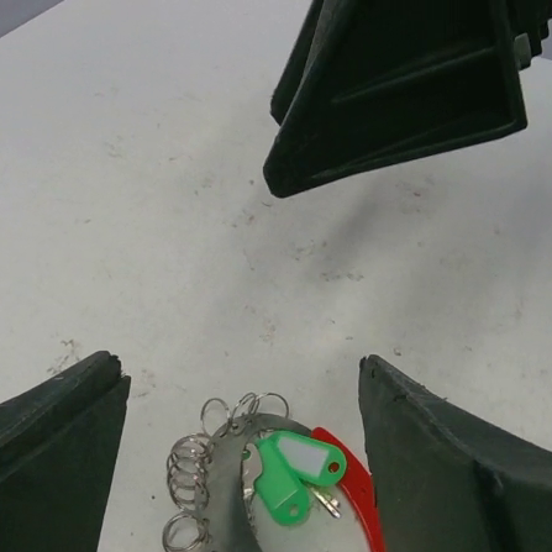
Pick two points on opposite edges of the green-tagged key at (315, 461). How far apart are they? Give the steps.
Actual size ≈ 3.6 cm
Edge pixels: (278, 450), (344, 471)
Apparent size = sqrt((344 - 278)^2 + (471 - 450)^2) = 69 px
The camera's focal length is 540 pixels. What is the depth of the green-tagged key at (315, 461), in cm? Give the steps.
Distance = focal length * actual size / apparent size = 540 * 3.6 / 69 = 28.2 cm
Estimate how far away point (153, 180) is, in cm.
43.4
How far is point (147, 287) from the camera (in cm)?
36.8
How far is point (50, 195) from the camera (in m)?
0.425
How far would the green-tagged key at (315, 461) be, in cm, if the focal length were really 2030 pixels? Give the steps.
Distance = focal length * actual size / apparent size = 2030 * 3.6 / 69 = 105.9 cm
